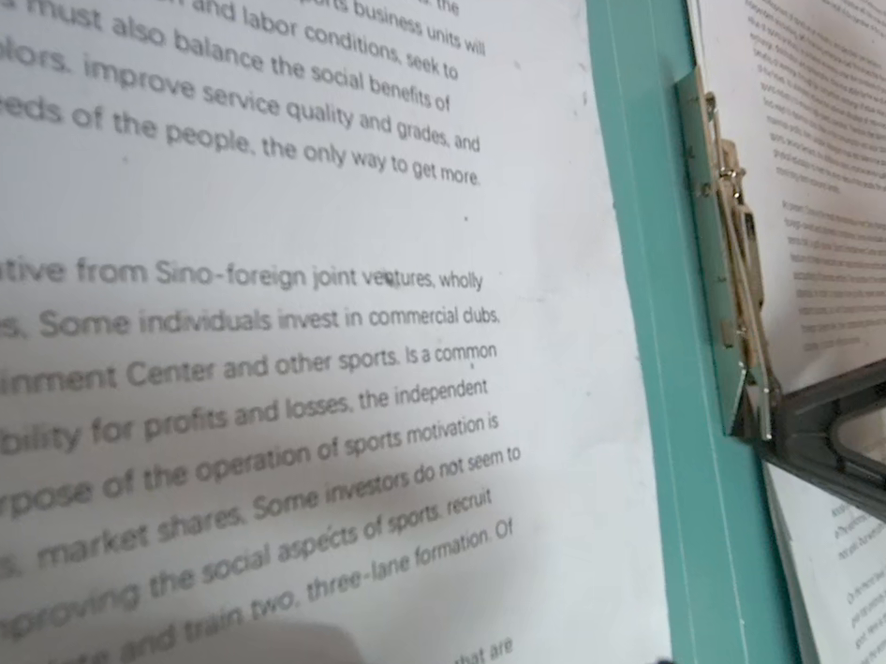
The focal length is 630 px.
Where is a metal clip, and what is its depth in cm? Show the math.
Location: (716, 177)
Endpoints: (707, 92), (753, 436)
Apparent size = √((753 - 707)² + (436 - 92)²) = 347 px
True size ≈ 9.2 cm
Depth = focal length · true size / apparent size = 630 · 9.2 / 347 = 16.7 cm
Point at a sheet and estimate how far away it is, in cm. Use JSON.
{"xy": [142, 407], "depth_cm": 8.3}
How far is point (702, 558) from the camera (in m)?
0.159
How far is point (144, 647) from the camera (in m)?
0.080
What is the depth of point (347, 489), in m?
0.101
